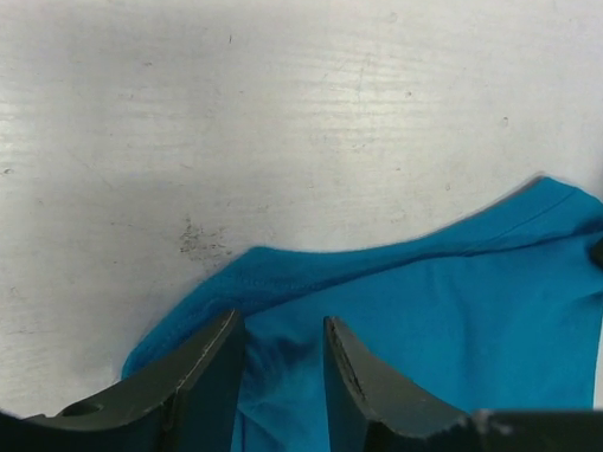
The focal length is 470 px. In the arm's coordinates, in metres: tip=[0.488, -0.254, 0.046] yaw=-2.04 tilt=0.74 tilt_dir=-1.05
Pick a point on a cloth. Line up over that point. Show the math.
Cloth: at (482, 308)
Where the gripper would land: (254, 301)
Gap right in the image: about 0.109 m
Gap up in the image: about -0.018 m
Image right, in the arm's axes = (cos(yaw), sin(yaw)) = (cos(-2.04), sin(-2.04)) = (-0.452, -0.892)
Image up, in the arm's axes = (-sin(yaw), cos(yaw)) = (0.892, -0.452)
Move = gap right * image right + gap up * image up = 0.109 * (-0.452, -0.892) + (-0.018) * (0.892, -0.452) = (-0.065, -0.089) m
Goal = tip + move = (0.488, -0.254) + (-0.065, -0.089) = (0.423, -0.343) m
Length of the move = sqrt((-0.065)^2 + (-0.089)^2) = 0.110 m
Lined up before moving (within 0.02 m)? 0.110 >= 0.02, so no
